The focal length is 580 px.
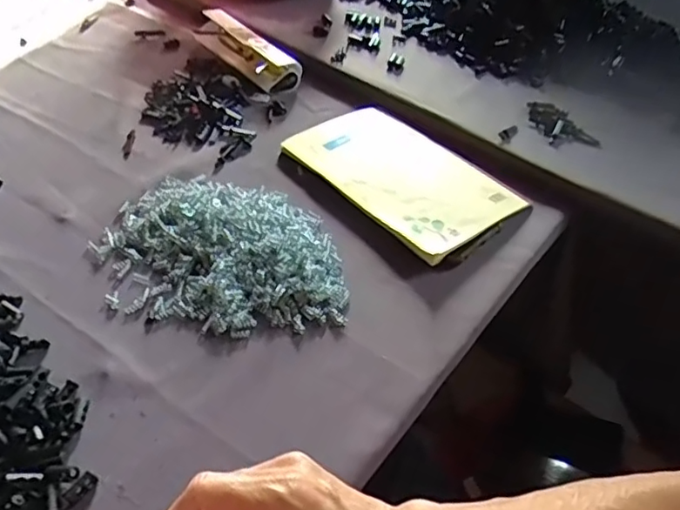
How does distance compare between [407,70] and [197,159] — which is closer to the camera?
[197,159]

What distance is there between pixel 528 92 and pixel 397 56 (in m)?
0.161

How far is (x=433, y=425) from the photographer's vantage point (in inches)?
29.33

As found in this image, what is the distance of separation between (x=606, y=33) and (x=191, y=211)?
22.52 inches

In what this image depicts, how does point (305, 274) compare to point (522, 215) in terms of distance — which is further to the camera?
point (522, 215)

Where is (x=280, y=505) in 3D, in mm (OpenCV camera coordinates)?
(-25, 105, 248)

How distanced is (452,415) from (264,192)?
411 mm

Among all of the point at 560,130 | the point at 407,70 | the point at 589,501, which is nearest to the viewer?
the point at 589,501

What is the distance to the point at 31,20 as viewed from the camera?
757mm

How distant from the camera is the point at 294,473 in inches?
10.32

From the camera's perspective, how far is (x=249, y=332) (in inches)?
16.86

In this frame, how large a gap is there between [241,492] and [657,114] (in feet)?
2.030

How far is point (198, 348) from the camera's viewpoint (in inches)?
16.42

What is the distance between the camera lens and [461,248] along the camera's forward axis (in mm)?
487

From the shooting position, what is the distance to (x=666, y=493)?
12.20 inches

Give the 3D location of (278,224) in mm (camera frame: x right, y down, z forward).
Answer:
(-50, -25, 483)

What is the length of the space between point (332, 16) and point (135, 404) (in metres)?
0.584

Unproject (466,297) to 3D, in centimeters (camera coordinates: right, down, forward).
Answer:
(10.1, 3.4, 46.2)

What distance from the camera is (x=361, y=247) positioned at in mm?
496

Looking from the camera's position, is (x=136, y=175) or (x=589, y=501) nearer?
(x=589, y=501)

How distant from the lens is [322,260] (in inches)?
18.64

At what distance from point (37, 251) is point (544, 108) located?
52.1 cm

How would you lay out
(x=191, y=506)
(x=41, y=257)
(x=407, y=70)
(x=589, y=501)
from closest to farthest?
1. (x=191, y=506)
2. (x=589, y=501)
3. (x=41, y=257)
4. (x=407, y=70)
